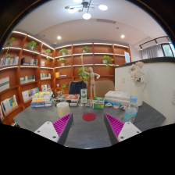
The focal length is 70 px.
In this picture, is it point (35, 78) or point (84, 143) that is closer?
point (84, 143)

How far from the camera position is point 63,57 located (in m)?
2.444

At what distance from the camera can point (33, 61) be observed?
4.462 feet

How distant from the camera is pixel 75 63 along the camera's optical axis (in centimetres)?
248.1

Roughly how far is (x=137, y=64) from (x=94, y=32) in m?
2.012

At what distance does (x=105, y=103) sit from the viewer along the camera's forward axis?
59.9 cm

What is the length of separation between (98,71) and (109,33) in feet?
4.901

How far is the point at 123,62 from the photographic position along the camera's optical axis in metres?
2.382

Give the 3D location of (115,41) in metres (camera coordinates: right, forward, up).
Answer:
(1.135, 2.124, 1.833)

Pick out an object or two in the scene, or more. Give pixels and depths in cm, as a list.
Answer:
- white tray-like box (117, 98): 54.2 cm

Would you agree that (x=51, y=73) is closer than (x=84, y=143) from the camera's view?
No

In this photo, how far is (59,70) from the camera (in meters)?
2.588

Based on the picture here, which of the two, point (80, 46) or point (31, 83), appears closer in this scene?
point (31, 83)

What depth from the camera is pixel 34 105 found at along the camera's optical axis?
47.7 cm

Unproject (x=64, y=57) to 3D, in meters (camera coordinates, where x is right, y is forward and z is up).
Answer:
(-0.945, 2.452, 1.196)

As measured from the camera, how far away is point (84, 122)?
361 mm

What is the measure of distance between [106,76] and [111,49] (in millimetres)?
1141

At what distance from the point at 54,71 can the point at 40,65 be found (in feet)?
2.307
